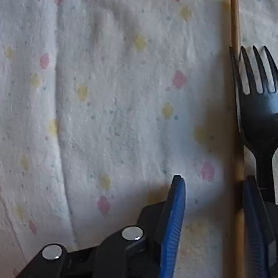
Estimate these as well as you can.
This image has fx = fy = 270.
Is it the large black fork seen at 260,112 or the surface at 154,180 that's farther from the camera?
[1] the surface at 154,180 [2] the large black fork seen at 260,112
[1] the surface at 154,180
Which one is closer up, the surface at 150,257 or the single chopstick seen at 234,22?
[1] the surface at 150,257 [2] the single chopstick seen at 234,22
[1] the surface at 150,257
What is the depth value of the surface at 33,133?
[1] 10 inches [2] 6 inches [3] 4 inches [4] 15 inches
[2] 6 inches
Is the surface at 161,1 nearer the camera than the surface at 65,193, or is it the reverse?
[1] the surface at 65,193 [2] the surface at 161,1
[2] the surface at 161,1
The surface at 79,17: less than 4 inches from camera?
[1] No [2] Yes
[1] No
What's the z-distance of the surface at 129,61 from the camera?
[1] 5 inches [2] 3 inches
[1] 5 inches
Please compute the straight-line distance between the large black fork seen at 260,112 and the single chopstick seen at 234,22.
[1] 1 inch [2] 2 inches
[2] 2 inches
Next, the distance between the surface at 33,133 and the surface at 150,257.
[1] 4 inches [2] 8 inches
[1] 4 inches
